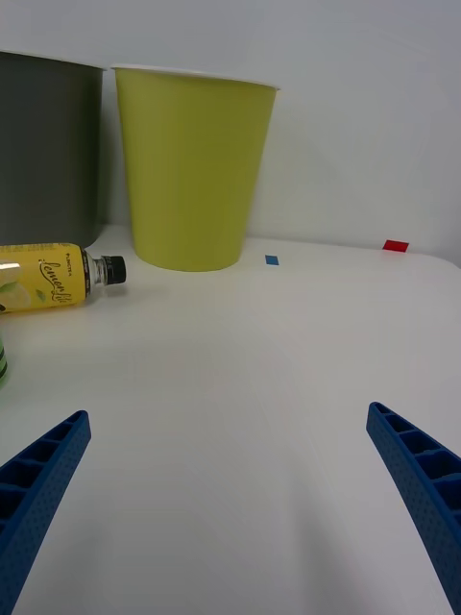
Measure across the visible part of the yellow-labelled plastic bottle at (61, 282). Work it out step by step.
Real size ≈ 6.1 cm
Edge pixels: (60, 243), (63, 305)
Size in the image = sqrt((63 - 60)^2 + (305 - 243)^2) = 62 px
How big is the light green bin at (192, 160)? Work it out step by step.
Real size ≈ 23.3 cm
Edge pixels: (163, 267), (196, 73)
Size in the image = sqrt((196 - 163)^2 + (267 - 73)^2) = 197 px
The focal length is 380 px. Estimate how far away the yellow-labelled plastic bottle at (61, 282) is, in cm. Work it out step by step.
Depth = focal length * real size / size in the image = 380 * 6.1 / 62 = 37.4 cm
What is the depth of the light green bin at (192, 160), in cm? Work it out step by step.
Depth = focal length * real size / size in the image = 380 * 23.3 / 197 = 44.9 cm
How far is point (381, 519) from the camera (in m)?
0.226
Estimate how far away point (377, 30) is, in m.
0.523
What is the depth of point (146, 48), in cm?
52.7
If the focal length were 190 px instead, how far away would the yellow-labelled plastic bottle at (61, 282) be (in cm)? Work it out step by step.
Depth = focal length * real size / size in the image = 190 * 6.1 / 62 = 18.7 cm
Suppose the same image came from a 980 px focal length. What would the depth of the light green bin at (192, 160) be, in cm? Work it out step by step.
Depth = focal length * real size / size in the image = 980 * 23.3 / 197 = 115.9 cm
